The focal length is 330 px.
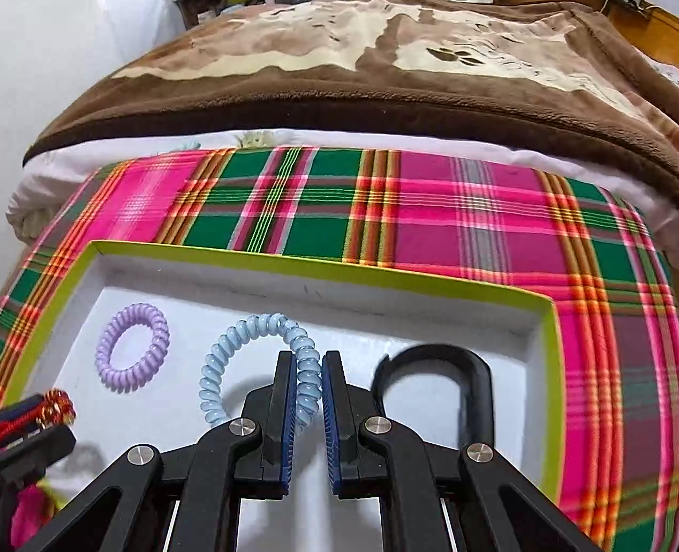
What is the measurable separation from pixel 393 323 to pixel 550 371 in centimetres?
7.9

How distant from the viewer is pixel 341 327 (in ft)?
0.531

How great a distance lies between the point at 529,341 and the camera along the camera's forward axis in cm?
14.1

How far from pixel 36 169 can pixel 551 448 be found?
786 mm

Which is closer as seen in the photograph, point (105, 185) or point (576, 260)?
point (576, 260)

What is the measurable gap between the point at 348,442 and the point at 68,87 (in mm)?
1779

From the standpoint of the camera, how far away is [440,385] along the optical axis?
0.141 m

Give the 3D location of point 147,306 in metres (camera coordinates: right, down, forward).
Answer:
(-0.113, 0.018, 0.171)

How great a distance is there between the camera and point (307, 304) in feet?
0.549

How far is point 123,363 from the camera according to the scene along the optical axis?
0.512 ft

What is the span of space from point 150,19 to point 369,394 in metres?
2.308

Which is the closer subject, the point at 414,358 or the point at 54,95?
the point at 414,358

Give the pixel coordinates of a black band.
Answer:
[464, 370]

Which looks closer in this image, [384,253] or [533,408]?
[533,408]

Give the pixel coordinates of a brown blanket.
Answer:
(389,59)

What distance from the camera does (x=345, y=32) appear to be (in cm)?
69.4

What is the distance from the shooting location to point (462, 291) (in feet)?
0.458

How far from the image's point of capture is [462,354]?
0.439 ft

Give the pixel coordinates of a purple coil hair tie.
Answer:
[134,349]

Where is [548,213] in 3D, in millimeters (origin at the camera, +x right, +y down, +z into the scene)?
(148, -43, 195)

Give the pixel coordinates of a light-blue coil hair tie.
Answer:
[228, 350]
